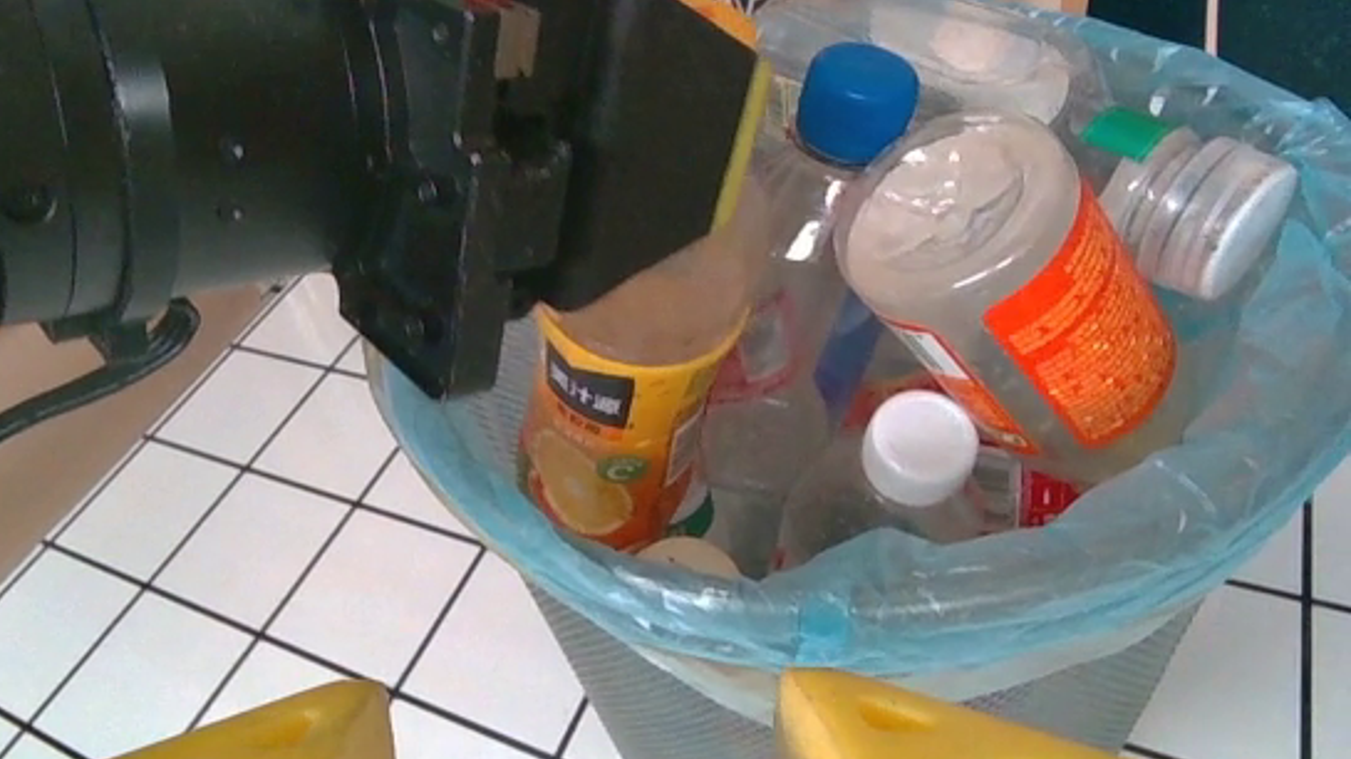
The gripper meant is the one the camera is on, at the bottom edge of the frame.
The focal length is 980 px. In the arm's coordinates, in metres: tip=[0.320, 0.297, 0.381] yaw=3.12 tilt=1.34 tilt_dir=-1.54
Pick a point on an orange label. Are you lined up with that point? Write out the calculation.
Orange label: at (1084, 348)
Spot straight below the gripper: below the image
Gap right in the image ≈ 0.110 m
Gap up in the image ≈ 0.136 m
Image right, in the arm's axes = (cos(yaw), sin(yaw)) = (cos(3.12), sin(3.12)) = (-1.000, 0.022)
Image up, in the arm's axes = (-sin(yaw), cos(yaw)) = (-0.022, -1.000)
Move = gap right × image right + gap up × image up = 0.110 × (-1.000, 0.022) + 0.136 × (-0.022, -1.000) = (-0.113, -0.134) m
Target = tip + move = (0.320, 0.297) + (-0.113, -0.134) = (0.207, 0.163) m
Distance to move = √((-0.113)² + (-0.134)²) = 0.175 m
Lined up (within 0.02 m)? 0.175 ≥ 0.02, so no
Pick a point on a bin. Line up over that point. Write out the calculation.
Bin: at (955, 603)
Spot straight below the gripper: below the image
Gap right in the image ≈ 0.057 m
Gap up in the image ≈ 0.063 m
Image right, in the arm's axes = (cos(yaw), sin(yaw)) = (cos(3.12), sin(3.12)) = (-1.000, 0.022)
Image up, in the arm's axes = (-sin(yaw), cos(yaw)) = (-0.022, -1.000)
Move = gap right × image right + gap up × image up = 0.057 × (-1.000, 0.022) + 0.063 × (-0.022, -1.000) = (-0.058, -0.062) m
Target = tip + move = (0.320, 0.297) + (-0.058, -0.062) = (0.262, 0.235) m
Distance to move = √((-0.058)² + (-0.062)²) = 0.085 m
Already lined up (within 0.02 m)? 0.085 ≥ 0.02, so no
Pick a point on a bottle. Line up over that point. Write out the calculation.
Bottle: at (620, 417)
Spot straight below the gripper: below the image
Gap right in the image ≈ -0.004 m
Gap up in the image ≈ 0.124 m
Image right, in the arm's axes = (cos(yaw), sin(yaw)) = (cos(3.12), sin(3.12)) = (-1.000, 0.022)
Image up, in the arm's axes = (-sin(yaw), cos(yaw)) = (-0.022, -1.000)
Move = gap right × image right + gap up × image up = -0.004 × (-1.000, 0.022) + 0.124 × (-0.022, -1.000) = (0.001, -0.124) m
Target = tip + move = (0.320, 0.297) + (0.001, -0.124) = (0.321, 0.173) m
Distance to move = √(0.001² + (-0.124)²) = 0.124 m
Already lined up (within 0.02 m)? 0.124 ≥ 0.02, so no
